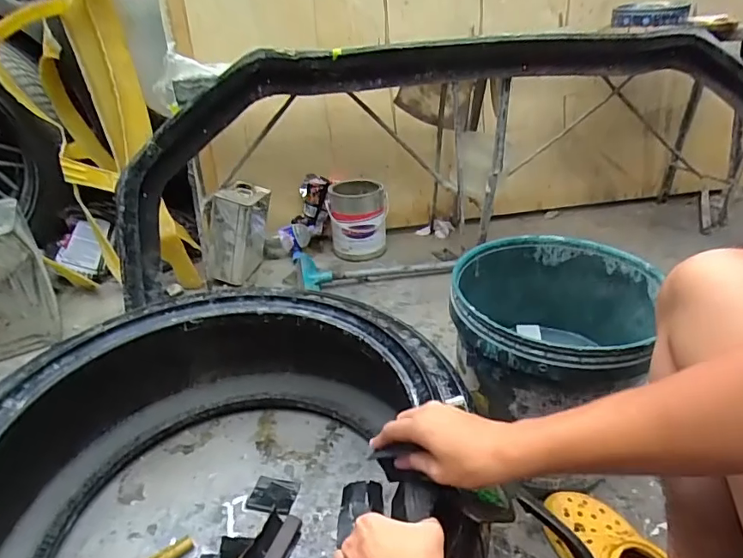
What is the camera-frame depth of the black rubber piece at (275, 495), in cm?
78.8
